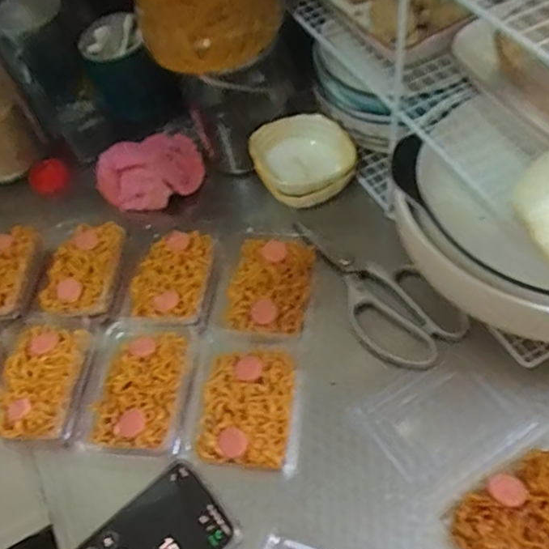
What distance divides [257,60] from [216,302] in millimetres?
223

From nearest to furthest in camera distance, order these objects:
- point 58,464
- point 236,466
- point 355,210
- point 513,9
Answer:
point 513,9 < point 236,466 < point 58,464 < point 355,210

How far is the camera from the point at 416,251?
0.449m

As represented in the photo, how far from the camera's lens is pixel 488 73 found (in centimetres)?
43.9

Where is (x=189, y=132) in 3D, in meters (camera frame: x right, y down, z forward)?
(-0.095, -0.160, 0.634)

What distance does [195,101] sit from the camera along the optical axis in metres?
0.545

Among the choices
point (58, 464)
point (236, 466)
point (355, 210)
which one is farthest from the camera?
point (355, 210)

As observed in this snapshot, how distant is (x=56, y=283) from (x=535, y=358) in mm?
432

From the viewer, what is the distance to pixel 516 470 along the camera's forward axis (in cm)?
39.8

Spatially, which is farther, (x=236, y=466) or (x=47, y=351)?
(x=47, y=351)

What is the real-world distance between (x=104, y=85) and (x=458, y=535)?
54.7 centimetres

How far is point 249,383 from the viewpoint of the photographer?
1.495ft

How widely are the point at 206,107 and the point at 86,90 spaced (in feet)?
0.701

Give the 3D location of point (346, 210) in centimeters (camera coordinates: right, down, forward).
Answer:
(7.6, -6.7, 59.2)

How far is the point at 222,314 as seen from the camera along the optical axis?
0.497m

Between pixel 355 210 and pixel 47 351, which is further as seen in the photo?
pixel 355 210

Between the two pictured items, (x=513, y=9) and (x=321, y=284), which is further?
(x=321, y=284)

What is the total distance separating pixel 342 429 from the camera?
0.440 metres

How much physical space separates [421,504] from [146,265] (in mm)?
310

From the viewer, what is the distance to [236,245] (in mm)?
532

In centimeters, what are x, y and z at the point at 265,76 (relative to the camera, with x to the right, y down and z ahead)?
(-0.9, -19.5, 55.5)

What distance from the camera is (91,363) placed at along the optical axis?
47.7cm

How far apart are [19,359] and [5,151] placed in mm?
308
